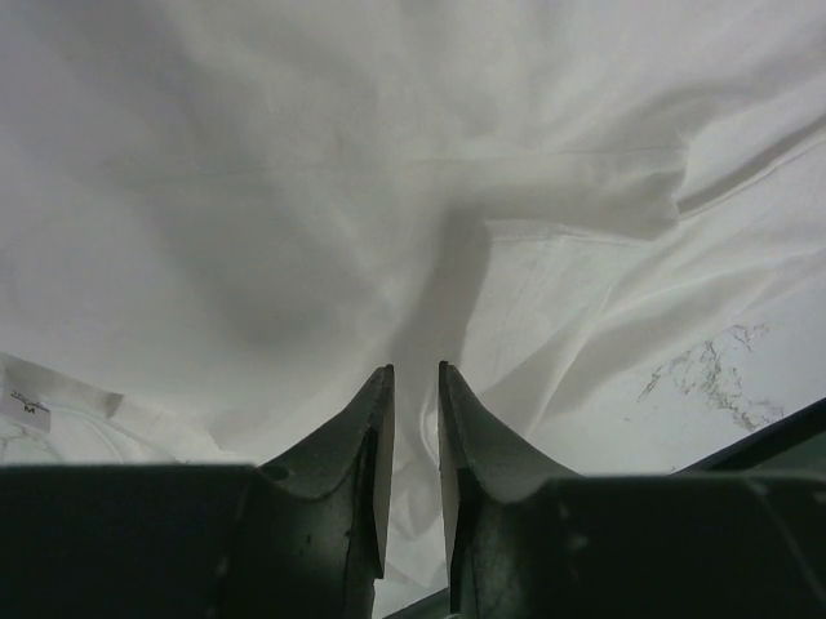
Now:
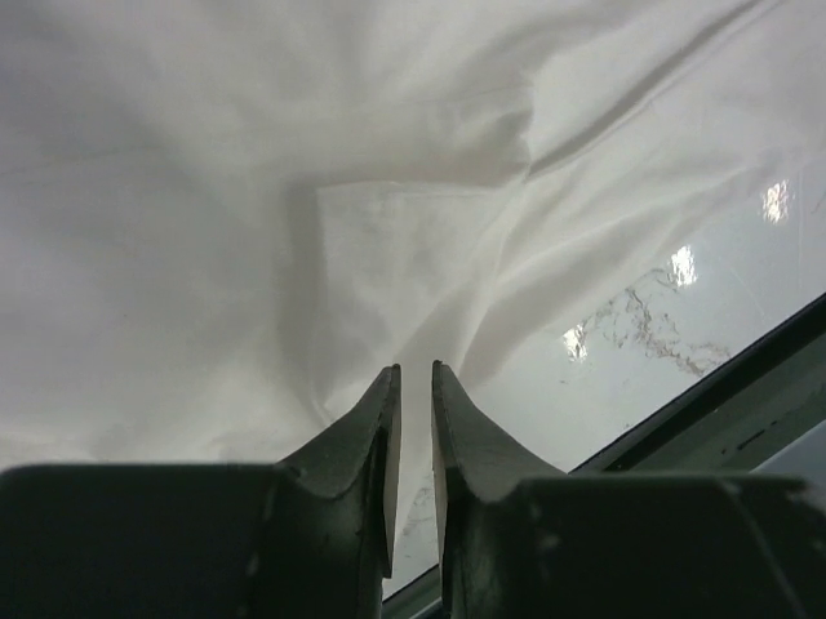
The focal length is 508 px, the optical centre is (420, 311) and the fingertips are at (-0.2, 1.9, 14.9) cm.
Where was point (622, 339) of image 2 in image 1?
[689, 387]
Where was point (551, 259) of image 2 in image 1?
[652, 305]
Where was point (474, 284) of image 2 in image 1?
[580, 320]
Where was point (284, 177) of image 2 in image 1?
[452, 207]
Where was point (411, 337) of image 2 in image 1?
[516, 366]
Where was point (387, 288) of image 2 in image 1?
[519, 319]
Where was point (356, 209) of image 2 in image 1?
[523, 245]
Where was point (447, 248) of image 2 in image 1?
[583, 288]
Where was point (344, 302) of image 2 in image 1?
[474, 324]
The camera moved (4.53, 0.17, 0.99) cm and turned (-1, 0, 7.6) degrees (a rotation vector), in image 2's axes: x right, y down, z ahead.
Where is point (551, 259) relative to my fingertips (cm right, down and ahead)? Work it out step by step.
In image 1: (652, 305)
Lens distortion: small
Corrected for the turn = (652, 305) rotated by (1, 0, -7.6) degrees = (649, 265)
Shift in x = 649 − 551 = 98 px
Pixels from centre = 649 − 420 = 229 px
Depth = (focal length × move right − pixels from centre × move ahead) / shift = (508 × 4.53 − 229 × 0.99) / 98 = (2301.24 − 226.71) / 98 = 2074.53 / 98 = 21.2 cm
Right of the camera = (x − centre x) × depth / focal length = (551 − 420) × 21.2 / 508 = 5.5 cm
Down from the camera = (y − centre y) × depth / focal length = (259 − 311) × 21.2 / 508 = -2.2 cm
Offset = (right, down, depth) − fingertips = (5.5, -2.2, 21.2) − (-0.2, 1.9, 14.9) = (5.7, -4.1, 6.3) cm
Would closing now pinch that exact spot? no
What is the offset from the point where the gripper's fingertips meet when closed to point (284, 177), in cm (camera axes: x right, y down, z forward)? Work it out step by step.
In image 1: (452, 207)
Lens distortion: small
Corrected for the turn = (452, 207) rotated by (1, 0, -7.6) degrees = (437, 194)
Shift in x = 437 − 284 = 153 px
Pixels from centre = 437 − 420 = 17 px
Depth = (focal length × move right − pixels from centre × move ahead) / shift = (508 × 4.53 − 17 × 0.99) / 153 = (2301.24 − 16.83) / 153 = 2284.41 / 153 = 14.9 cm
Right of the camera = (x − centre x) × depth / focal length = (284 − 420) × 14.9 / 508 = -4.0 cm
Down from the camera = (y − centre y) × depth / focal length = (177 − 311) × 14.9 / 508 = -3.9 cm
Offset = (right, down, depth) − fingertips = (-4.0, -3.9, 14.9) − (-0.2, 1.9, 14.9) = (-3.8, -5.8, 0.0) cm
Would closing now pinch that exact spot? no
